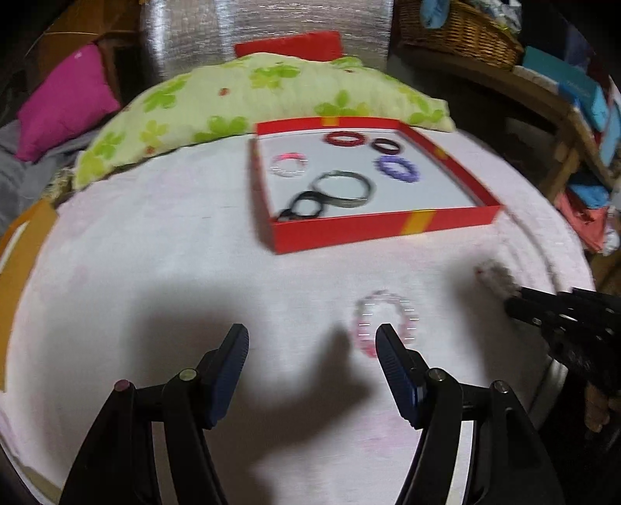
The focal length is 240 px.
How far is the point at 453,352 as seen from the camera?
0.462ft

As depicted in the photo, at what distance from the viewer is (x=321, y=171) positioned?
0.878 feet

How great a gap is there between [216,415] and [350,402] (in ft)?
0.292

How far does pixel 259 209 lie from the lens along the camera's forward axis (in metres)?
0.232

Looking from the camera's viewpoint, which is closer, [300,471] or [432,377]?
[432,377]

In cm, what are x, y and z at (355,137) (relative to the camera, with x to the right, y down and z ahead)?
(7.3, -20.8, 33.9)

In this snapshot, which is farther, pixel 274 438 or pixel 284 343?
pixel 284 343

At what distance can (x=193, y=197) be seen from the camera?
9.81 inches

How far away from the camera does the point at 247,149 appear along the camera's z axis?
1.081 feet

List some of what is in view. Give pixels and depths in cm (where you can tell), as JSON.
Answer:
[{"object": "orange box", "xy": [23, 248]}, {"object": "green floral pillow", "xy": [252, 97], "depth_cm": 34.2}, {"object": "red box", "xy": [372, 229], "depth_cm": 19.0}, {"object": "magenta cushion", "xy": [65, 101]}, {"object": "pink bead bracelet", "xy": [408, 317]}, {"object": "silver bangle", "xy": [344, 190]}]

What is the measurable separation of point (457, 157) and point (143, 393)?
1.727 feet

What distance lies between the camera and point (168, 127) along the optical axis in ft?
1.049

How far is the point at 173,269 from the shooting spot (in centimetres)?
18.2

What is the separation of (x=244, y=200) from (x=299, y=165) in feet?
0.280

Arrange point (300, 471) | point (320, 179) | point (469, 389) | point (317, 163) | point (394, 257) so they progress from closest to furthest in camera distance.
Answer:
1. point (469, 389)
2. point (300, 471)
3. point (394, 257)
4. point (320, 179)
5. point (317, 163)

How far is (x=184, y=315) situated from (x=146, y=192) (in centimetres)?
21.9

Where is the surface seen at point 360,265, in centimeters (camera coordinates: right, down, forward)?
(4.0, -0.1, 18.6)

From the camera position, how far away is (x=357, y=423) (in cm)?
11.9
